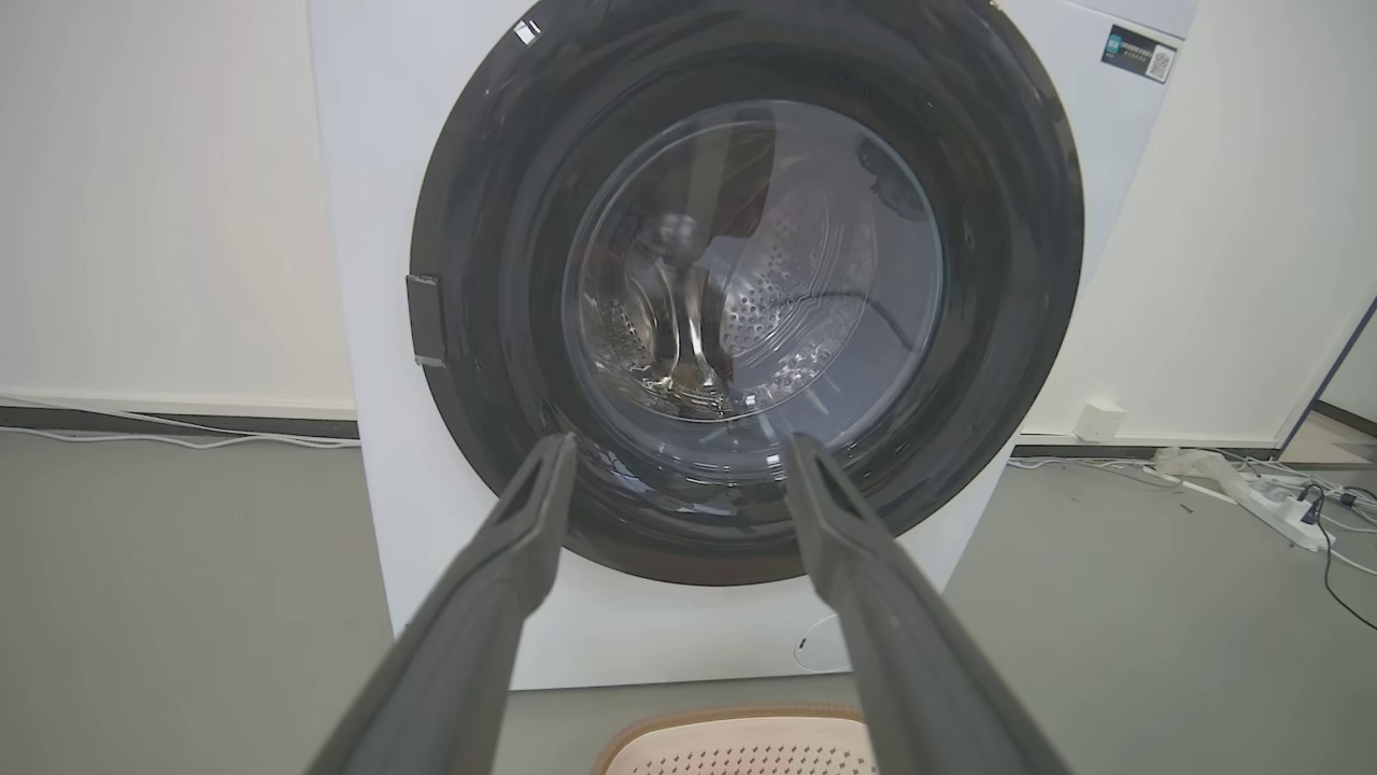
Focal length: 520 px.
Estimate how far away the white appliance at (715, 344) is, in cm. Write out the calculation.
Physical size ≈ 53.3 cm
Endpoints: (350, 344), (1058, 344)
Apparent size = 1058 − 350 = 708 px
Distance = focal length × physical size ÷ apparent size = 520 × 53.3 ÷ 708 = 39.1 cm
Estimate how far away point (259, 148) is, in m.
0.833
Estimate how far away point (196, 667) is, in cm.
55.2
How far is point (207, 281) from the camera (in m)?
0.925
